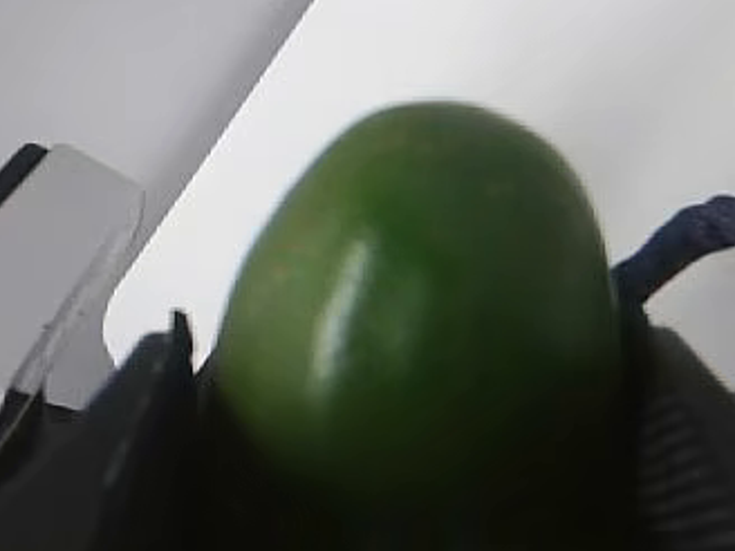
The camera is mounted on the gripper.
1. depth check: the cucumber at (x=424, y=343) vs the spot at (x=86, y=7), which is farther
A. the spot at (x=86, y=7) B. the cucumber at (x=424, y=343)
A.
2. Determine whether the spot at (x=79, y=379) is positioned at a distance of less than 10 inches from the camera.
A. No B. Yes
A.
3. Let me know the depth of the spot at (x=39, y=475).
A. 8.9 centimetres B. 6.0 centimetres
A.
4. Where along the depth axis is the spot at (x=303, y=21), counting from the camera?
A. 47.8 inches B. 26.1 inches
B.
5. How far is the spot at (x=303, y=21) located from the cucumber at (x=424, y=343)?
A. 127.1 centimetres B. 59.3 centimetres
B.
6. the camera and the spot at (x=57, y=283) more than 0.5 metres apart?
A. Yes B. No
B.
